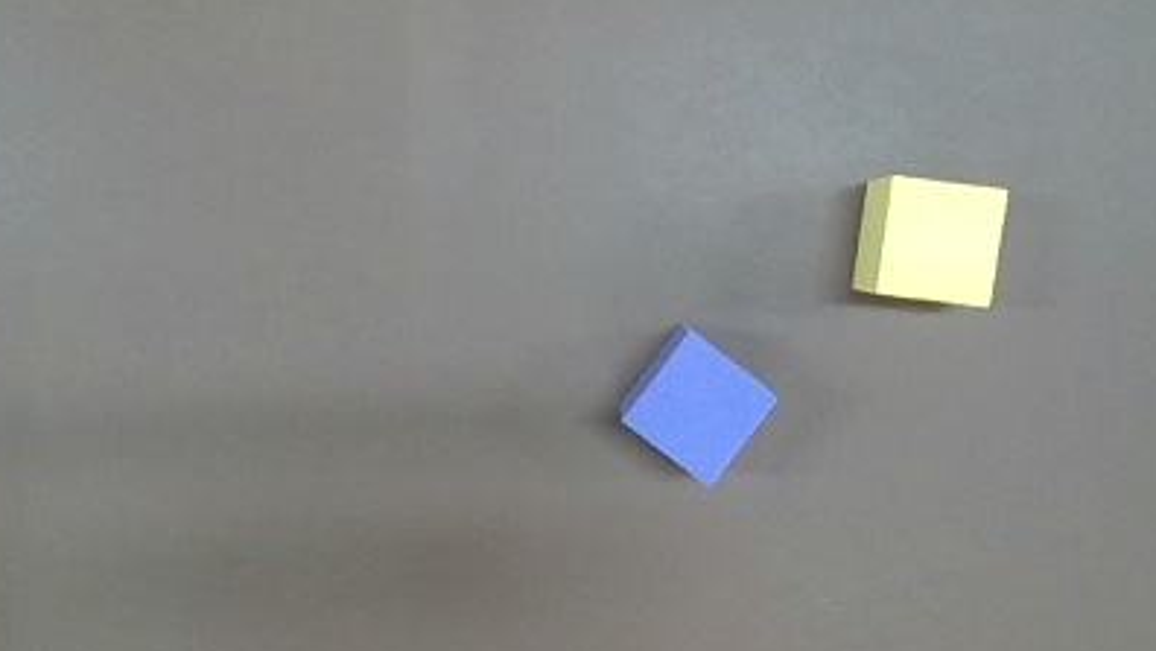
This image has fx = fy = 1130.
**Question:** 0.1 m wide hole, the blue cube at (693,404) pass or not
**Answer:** Yes.

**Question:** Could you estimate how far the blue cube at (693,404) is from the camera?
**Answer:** 0.595 m.

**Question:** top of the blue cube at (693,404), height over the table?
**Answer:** 0.060 m.

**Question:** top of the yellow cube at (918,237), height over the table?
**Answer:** 0.061 m.

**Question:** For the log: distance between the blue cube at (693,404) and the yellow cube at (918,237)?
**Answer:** 0.144 m.

